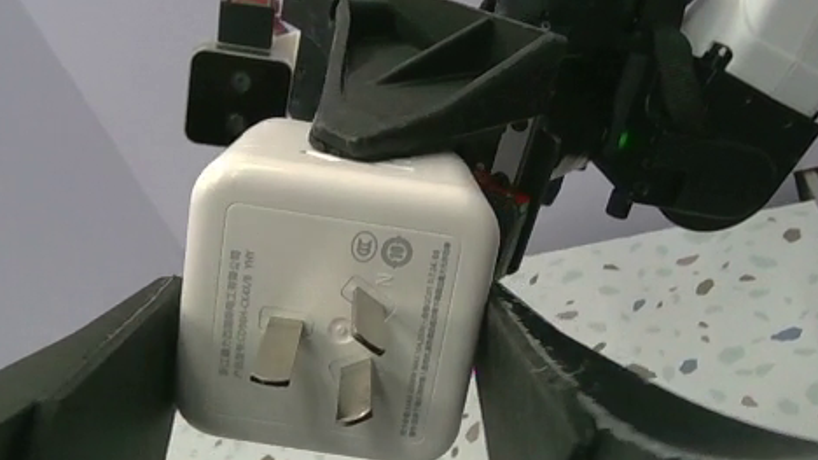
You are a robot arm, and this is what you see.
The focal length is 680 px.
Question: Give your best guess for how wide the white plug located at (338, 275) is.
Answer: Around 5.5 centimeters across.

Question: Let me know the depth of the white plug located at (338, 275).
Answer: Estimated at 12.3 centimeters.

